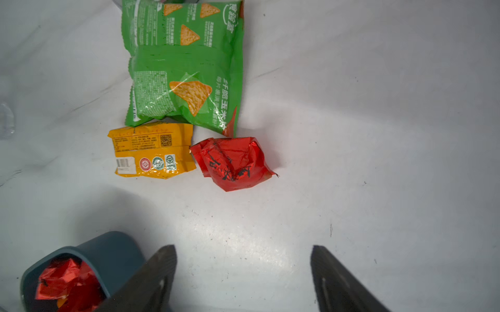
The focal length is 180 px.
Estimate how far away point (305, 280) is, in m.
0.20
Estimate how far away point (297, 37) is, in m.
0.18
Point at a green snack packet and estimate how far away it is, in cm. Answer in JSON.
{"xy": [187, 81], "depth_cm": 17.1}
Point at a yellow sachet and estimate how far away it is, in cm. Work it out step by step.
Position in the image: (154, 151)
Edge pixels: (150, 123), (153, 177)
Size in the image = sqrt((153 - 150)^2 + (177 - 123)^2) = 54 px
Actual size ≈ 6.0 cm
Depth = focal length * actual size / size in the image = 180 * 6.0 / 54 = 20.0 cm
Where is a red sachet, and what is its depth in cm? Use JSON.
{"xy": [233, 161], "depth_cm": 17.8}
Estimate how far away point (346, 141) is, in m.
0.18
